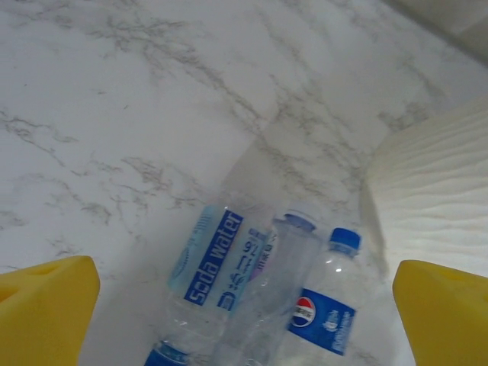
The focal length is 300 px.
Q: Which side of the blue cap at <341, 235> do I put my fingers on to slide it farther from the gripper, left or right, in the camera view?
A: Left.
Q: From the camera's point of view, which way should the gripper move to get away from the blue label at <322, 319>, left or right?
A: Left.
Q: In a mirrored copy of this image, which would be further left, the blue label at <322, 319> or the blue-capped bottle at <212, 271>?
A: The blue label.
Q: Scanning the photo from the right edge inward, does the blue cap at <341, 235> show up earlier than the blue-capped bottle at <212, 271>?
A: Yes.
